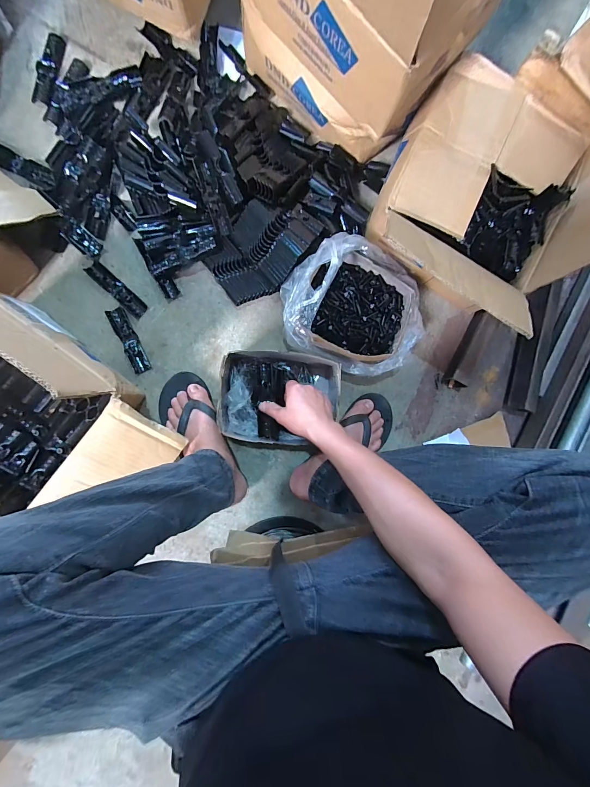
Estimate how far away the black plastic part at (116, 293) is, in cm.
61.5
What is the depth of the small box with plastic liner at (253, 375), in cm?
60.0
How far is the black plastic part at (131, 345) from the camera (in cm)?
61.6
